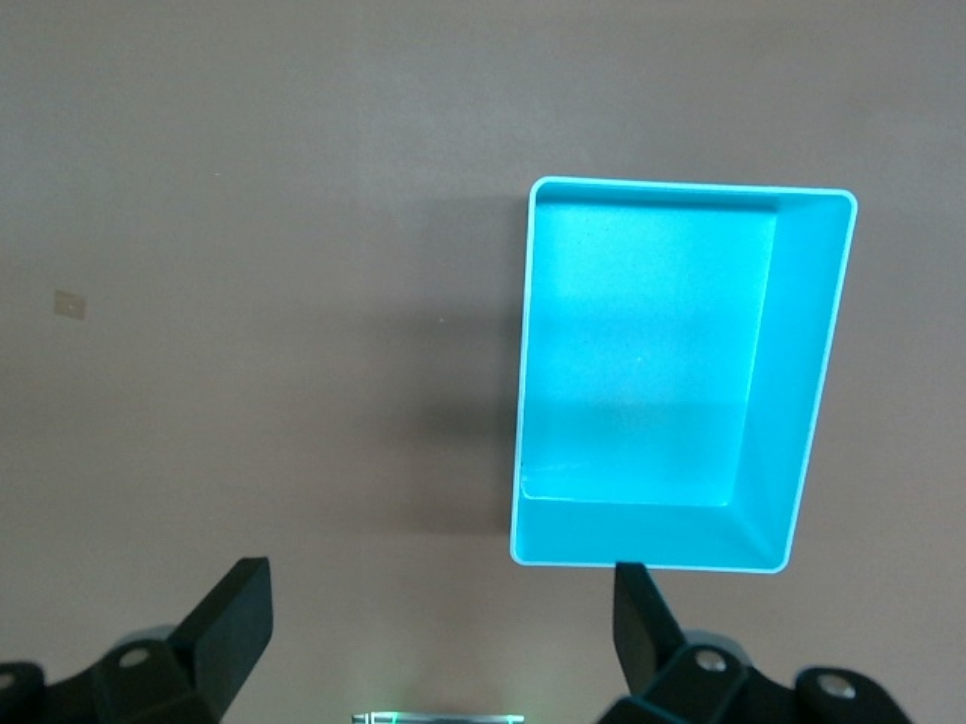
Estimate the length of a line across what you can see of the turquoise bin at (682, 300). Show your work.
Real size ≈ 25.4 cm
Edges: (521, 367), (821, 384)
Size in the image = √((821 - 521)² + (384 - 367)²) = 300 px
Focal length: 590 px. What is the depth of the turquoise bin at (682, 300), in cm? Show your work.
Depth = focal length × real size / size in the image = 590 × 25.4 / 300 = 50.0 cm
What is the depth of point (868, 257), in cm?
53.0
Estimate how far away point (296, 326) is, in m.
0.551
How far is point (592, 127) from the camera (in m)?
0.504
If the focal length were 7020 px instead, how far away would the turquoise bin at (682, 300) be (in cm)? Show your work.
Depth = focal length × real size / size in the image = 7020 × 25.4 / 300 = 594.4 cm
